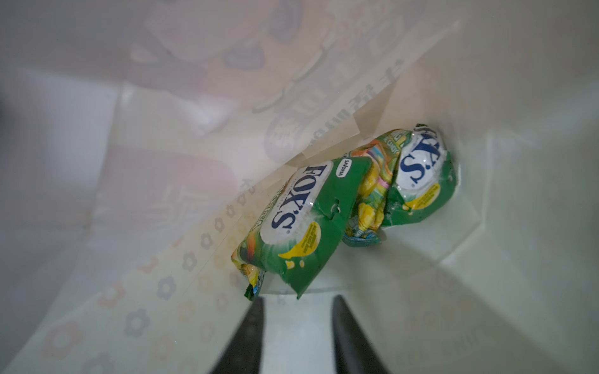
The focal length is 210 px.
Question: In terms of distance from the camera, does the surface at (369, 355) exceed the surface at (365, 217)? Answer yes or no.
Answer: No.

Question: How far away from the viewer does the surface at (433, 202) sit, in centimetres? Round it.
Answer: 18 centimeters.

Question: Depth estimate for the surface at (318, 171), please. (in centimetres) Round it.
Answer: 17 centimeters.

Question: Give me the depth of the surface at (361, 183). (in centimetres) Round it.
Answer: 17 centimeters.

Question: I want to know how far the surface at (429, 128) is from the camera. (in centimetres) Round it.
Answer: 18 centimeters.

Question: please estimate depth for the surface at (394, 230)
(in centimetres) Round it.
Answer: 21 centimeters.

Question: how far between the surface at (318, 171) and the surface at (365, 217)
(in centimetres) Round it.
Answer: 5 centimeters.

